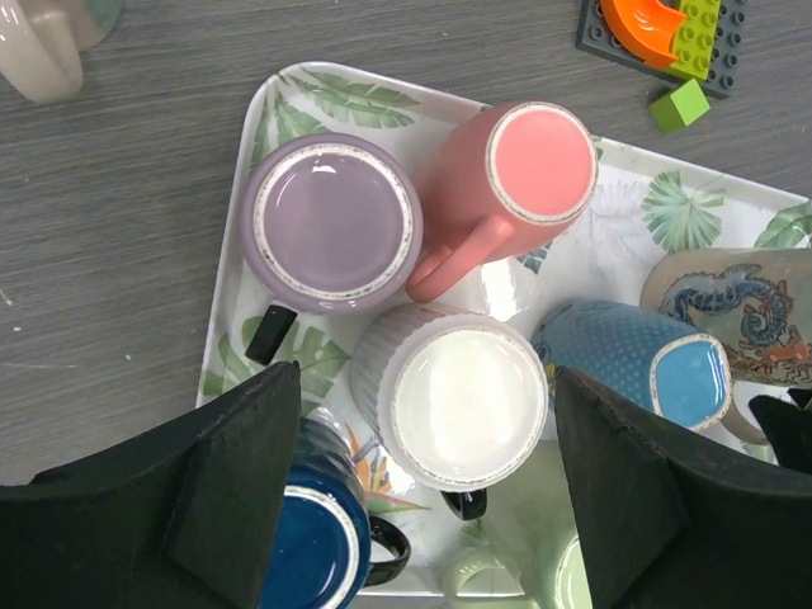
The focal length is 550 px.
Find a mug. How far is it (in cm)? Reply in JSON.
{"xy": [504, 178], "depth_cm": 24.6}
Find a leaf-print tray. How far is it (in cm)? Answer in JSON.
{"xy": [669, 206], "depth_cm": 39.4}
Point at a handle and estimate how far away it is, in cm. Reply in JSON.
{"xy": [444, 265], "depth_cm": 27.6}
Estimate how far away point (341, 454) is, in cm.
30.2
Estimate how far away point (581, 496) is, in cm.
12.1
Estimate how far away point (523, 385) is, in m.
0.26
